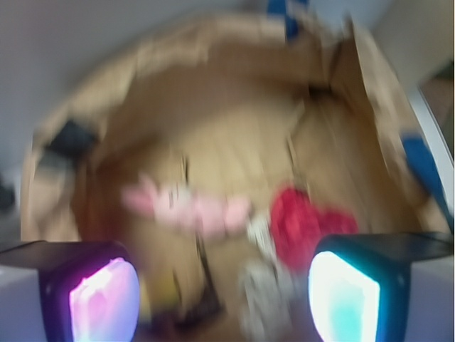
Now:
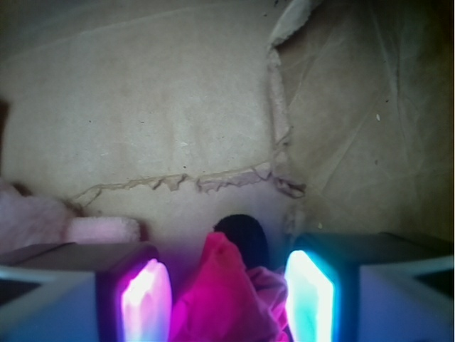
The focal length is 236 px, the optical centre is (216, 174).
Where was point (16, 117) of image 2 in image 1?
[193, 165]
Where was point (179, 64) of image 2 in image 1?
[254, 140]
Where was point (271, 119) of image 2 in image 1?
[290, 155]
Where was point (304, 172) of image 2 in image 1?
[305, 172]
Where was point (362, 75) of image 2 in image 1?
[321, 135]
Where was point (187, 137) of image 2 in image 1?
[261, 165]
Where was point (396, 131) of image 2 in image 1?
[337, 153]
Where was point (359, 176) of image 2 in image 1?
[326, 171]
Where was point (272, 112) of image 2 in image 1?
[290, 152]
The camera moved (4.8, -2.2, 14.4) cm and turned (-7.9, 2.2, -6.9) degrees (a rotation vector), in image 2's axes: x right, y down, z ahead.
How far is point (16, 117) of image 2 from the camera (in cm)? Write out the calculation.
In image 1: (193, 165)
Lens distortion: too large to triangulate
Estimated depth ≈ 8.2 cm
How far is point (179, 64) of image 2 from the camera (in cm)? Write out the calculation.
In image 1: (254, 140)
Lens distortion: small
Corrected for the turn = (254, 140) rotated by (7.9, -2.2, 6.9) degrees = (252, 111)
Parallax in x = 252 - 179 = 73 px
Pixels from centre = 252 - 216 = 36 px
Depth = (focal length × move right - pixels from centre × move ahead) / parallax = (236 × 4.8 - 36 × 14.4) / 73 = (1132.8 - 518.4) / 73 = 614.4 / 73 = 8.4 cm
